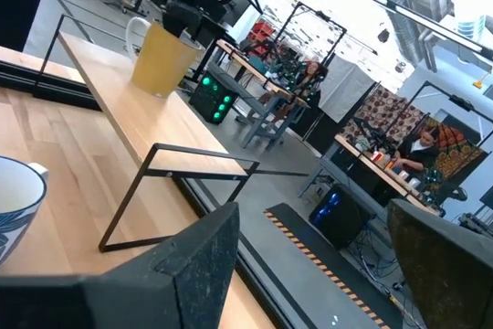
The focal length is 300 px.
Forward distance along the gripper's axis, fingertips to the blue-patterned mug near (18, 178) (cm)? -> Roughly 17.3 cm ahead of the tips.
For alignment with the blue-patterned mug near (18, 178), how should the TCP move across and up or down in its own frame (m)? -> Move 0.274 m to the left and 0.063 m down.
